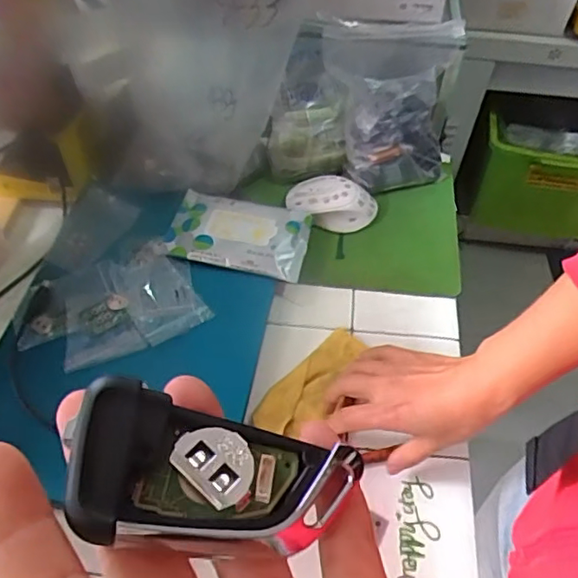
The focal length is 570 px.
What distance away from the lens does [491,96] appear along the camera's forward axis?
48.82 inches

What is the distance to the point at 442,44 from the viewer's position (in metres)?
0.60

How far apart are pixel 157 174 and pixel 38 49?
15.7cm

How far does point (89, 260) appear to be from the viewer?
570 mm

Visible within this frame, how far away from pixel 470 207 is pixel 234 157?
3.477 ft

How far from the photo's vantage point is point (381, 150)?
63.0 cm

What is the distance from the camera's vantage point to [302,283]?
23.04 inches

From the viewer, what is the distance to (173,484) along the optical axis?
0.14 m

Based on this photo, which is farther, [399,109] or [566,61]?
[566,61]

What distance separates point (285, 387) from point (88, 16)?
384 mm

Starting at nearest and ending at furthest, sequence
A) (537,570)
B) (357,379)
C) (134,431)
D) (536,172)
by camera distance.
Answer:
(134,431)
(537,570)
(357,379)
(536,172)

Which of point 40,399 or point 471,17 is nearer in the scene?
point 40,399

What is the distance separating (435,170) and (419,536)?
40.6cm

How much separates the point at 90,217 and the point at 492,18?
0.91m

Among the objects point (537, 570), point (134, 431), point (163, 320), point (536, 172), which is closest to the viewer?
point (134, 431)

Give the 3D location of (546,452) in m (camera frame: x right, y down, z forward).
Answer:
(0.141, 0.090, 0.311)

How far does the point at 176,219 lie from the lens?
0.60m

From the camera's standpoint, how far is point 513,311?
130.0 cm

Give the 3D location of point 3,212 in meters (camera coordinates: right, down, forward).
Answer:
(-0.320, -0.086, 0.638)

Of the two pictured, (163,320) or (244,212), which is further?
(244,212)

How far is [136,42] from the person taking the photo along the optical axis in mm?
544

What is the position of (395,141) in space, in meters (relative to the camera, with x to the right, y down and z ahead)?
(0.118, -0.163, 0.629)

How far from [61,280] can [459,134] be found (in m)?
1.04
